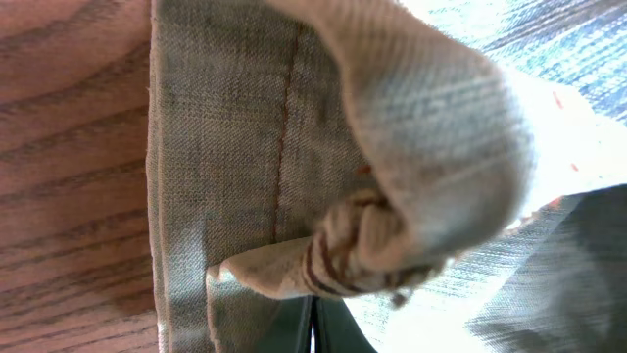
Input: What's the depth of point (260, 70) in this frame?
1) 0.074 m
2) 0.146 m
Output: 1
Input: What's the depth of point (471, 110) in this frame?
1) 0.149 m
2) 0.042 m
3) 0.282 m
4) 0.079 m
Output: 4
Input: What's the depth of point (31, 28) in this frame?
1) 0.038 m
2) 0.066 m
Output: 2
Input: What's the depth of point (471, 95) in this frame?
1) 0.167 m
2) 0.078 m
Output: 2
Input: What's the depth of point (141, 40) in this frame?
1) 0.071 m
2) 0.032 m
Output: 1
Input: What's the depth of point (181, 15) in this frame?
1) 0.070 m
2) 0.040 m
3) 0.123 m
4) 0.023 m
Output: 1
